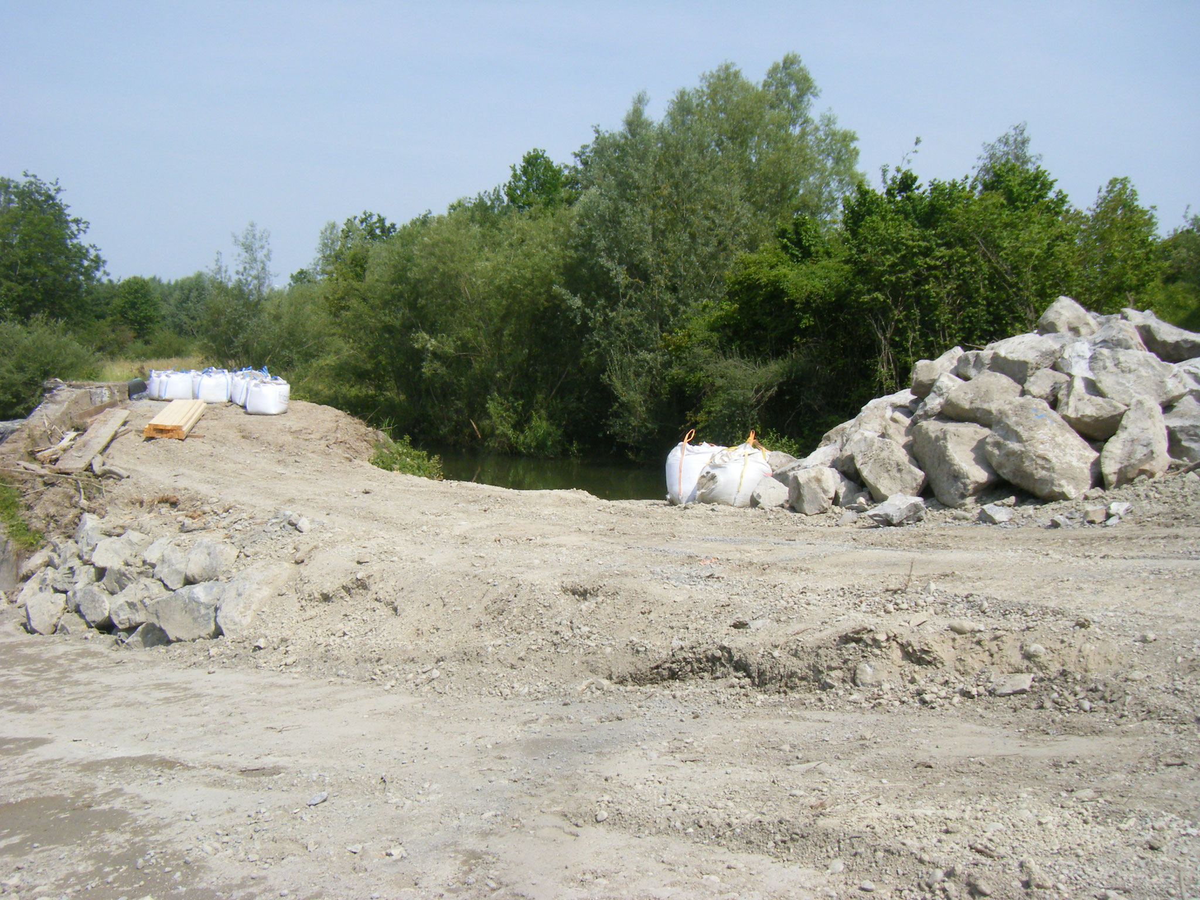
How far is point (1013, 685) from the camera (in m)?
4.461
